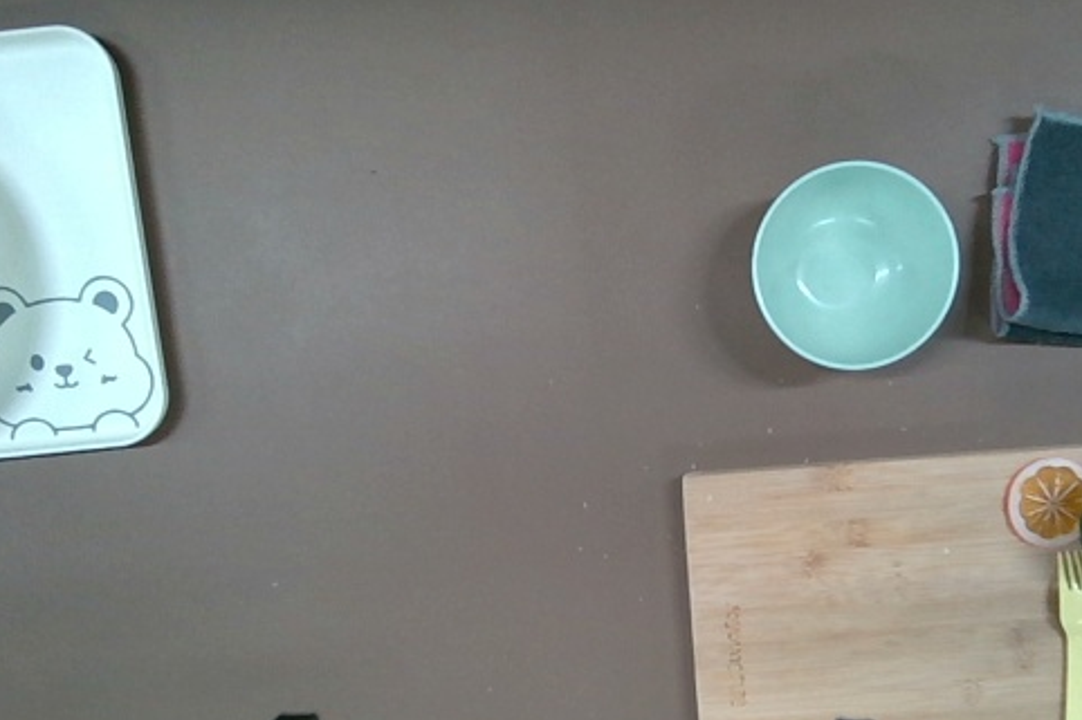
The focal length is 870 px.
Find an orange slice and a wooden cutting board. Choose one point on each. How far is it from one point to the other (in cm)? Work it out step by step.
Orange slice: pixel (1049, 494), depth ≈ 54.7 cm
Wooden cutting board: pixel (869, 591), depth ≈ 56.0 cm
Offset in the image plane ≈ 12.7 cm
Depth offset = 56.0 - 54.7 = 1.3 cm
Distance = √(offset in the image plane² + depth offset²) = √(12.7² + 1.3²) = 12.8 cm
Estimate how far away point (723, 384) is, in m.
0.563
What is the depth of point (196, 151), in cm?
55.5
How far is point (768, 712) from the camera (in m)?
0.570
